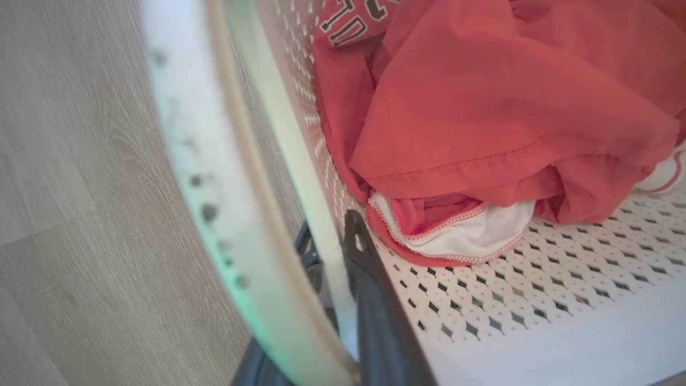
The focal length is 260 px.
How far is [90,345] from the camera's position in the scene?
0.388m

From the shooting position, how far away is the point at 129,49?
12.96 inches

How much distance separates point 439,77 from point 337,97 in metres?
0.060

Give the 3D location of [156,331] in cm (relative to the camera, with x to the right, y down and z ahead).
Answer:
(-28.9, 23.0, 39.5)

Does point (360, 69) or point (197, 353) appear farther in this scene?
point (197, 353)

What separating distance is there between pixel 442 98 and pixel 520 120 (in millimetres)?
45

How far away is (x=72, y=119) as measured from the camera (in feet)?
1.093

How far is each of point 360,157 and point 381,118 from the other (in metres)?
0.025

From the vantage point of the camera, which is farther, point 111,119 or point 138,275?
point 138,275

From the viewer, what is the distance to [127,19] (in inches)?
12.76

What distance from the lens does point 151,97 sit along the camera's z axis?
0.342 meters

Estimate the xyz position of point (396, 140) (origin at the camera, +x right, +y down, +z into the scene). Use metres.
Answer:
(0.030, -0.024, 0.143)

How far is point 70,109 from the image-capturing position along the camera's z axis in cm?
33.1

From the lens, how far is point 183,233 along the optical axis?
37.4 centimetres

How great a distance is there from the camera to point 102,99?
0.334 metres

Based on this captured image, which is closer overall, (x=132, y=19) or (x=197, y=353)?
(x=132, y=19)

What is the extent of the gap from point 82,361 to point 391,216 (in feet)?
1.859

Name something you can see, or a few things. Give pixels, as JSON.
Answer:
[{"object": "laundry basket", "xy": [535, 301]}]
